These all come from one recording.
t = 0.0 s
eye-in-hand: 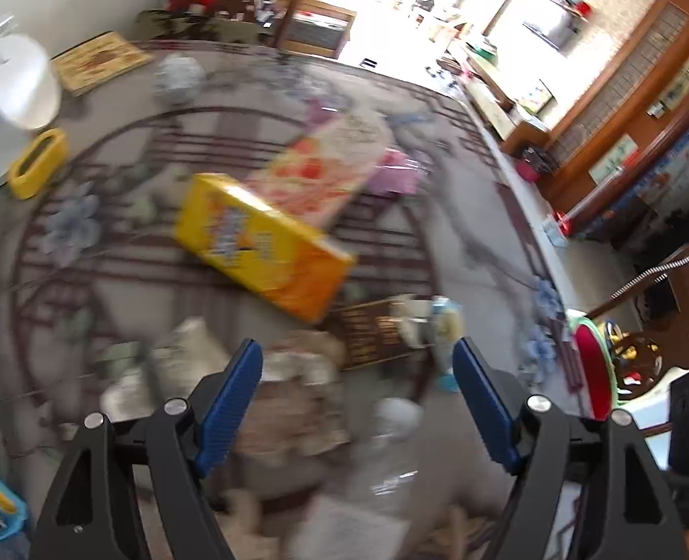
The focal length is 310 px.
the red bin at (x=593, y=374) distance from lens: 53.3cm.
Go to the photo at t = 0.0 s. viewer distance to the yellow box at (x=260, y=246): 21.4cm.
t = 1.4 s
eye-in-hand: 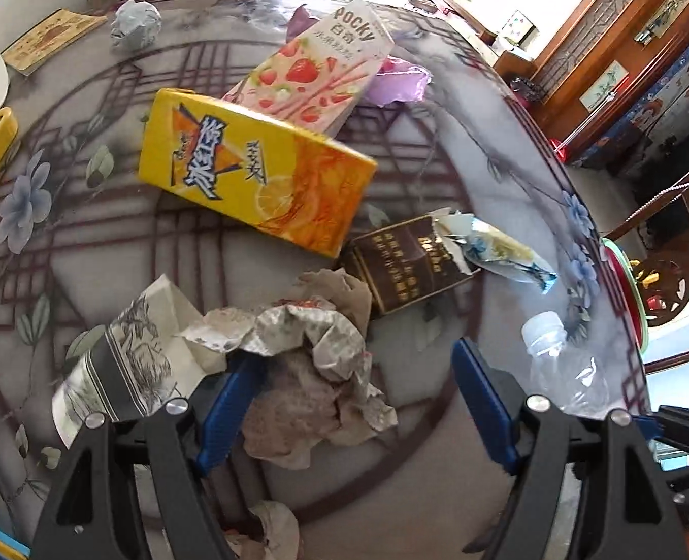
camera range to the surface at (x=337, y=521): 13.5cm.
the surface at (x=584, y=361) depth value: 22.2cm.
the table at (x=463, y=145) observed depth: 27.8cm.
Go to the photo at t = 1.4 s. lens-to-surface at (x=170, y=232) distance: 17.0cm.
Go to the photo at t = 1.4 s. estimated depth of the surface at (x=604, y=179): 208.4cm.
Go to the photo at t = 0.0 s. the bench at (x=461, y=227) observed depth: 37.3cm.
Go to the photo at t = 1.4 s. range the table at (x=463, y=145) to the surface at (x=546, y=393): 24.4cm.
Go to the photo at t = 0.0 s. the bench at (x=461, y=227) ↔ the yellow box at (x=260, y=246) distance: 26.5cm.
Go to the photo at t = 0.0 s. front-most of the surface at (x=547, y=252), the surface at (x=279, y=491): The surface at (x=279, y=491).
